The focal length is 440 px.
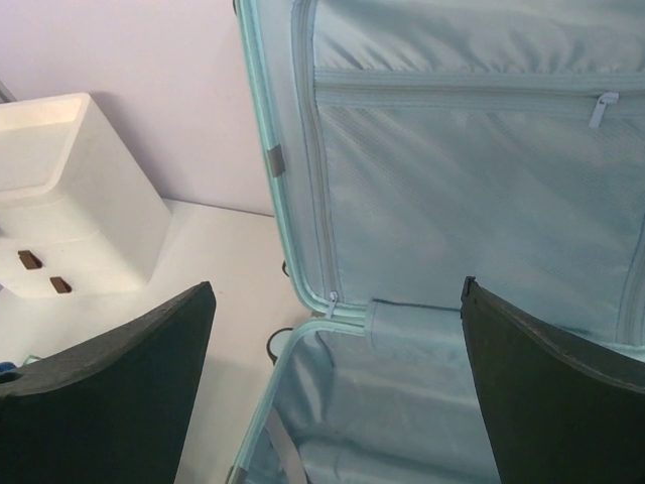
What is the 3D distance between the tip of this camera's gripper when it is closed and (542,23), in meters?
0.304

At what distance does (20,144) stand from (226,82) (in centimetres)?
35.5

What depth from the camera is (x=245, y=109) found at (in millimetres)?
648

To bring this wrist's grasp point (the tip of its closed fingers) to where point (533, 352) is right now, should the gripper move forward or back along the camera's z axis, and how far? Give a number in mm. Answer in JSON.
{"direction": "back", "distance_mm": 58}

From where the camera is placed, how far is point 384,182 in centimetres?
45.2

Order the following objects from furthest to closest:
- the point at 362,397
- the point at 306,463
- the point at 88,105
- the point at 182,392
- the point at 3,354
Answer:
the point at 3,354
the point at 88,105
the point at 362,397
the point at 306,463
the point at 182,392

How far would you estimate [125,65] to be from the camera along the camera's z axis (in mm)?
669

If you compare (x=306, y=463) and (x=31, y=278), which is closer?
(x=306, y=463)

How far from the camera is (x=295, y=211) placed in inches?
19.69

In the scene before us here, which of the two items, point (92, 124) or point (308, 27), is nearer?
point (308, 27)

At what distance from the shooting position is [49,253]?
0.705 meters

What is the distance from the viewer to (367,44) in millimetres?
393

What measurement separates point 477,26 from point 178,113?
51.0 centimetres

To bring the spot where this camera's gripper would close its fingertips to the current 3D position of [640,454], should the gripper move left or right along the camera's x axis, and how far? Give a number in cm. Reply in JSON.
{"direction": "right", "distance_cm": 4.0}

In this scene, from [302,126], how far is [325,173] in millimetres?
55

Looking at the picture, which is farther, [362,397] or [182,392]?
[362,397]

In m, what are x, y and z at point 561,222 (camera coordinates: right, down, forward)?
(0.231, -0.019, 0.407)

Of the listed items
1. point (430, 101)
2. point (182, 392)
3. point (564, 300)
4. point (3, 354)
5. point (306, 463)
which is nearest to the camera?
point (182, 392)

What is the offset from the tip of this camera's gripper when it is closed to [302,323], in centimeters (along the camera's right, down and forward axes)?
(-2.9, 8.4, 39.2)

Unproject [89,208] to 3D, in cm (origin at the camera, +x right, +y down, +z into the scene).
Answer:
(-34.7, -5.0, 65.9)

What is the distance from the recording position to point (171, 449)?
11.4cm

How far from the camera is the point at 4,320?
0.807 metres

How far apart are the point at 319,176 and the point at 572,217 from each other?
0.255 meters

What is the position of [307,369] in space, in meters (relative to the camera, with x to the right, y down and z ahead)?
(-0.018, 0.164, 0.561)

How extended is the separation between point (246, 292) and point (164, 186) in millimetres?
317

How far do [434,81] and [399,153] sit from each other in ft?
0.251

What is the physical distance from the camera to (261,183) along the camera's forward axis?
0.769 m
